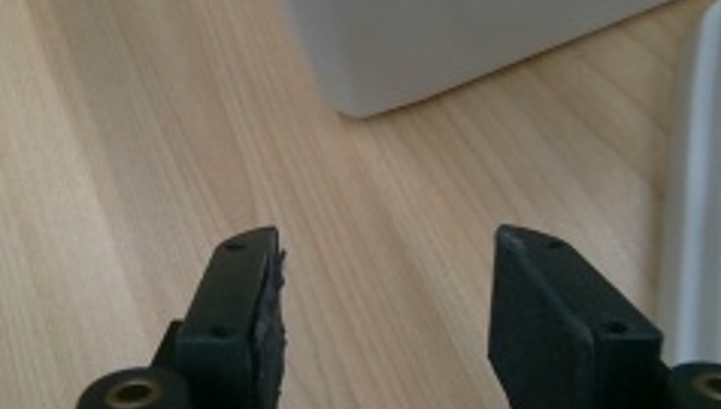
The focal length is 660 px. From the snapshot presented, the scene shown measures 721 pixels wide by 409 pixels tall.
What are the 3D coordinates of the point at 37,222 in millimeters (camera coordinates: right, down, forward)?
(-101, 6, 201)

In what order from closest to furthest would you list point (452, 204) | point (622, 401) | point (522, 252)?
point (622, 401) < point (522, 252) < point (452, 204)

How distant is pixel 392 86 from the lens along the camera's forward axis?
18.5 cm

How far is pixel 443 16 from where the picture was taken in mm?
165

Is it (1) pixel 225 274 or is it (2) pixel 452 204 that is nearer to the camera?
(1) pixel 225 274

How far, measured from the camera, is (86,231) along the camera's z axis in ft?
0.65

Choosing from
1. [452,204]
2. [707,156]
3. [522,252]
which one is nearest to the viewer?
[522,252]

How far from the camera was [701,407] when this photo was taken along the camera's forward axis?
0.07 meters

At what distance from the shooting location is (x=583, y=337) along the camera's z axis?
0.242ft

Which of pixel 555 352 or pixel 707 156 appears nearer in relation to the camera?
pixel 555 352

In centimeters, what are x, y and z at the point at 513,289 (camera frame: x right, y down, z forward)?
(2.2, 1.2, 9.4)

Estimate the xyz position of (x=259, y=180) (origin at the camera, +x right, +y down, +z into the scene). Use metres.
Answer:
(-0.031, -0.007, 0.199)

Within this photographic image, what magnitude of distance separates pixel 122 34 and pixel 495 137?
0.13 meters

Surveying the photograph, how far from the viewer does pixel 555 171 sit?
0.19 metres

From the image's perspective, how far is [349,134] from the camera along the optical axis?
0.662ft

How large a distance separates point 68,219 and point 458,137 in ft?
0.40

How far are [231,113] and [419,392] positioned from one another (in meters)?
0.10

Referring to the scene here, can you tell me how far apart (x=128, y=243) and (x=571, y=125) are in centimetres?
13.6

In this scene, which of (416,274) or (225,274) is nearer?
(225,274)

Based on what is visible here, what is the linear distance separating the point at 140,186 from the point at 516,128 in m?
0.12

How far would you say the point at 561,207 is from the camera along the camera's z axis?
18.7cm

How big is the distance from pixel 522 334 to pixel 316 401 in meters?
0.10

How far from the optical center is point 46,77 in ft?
0.72
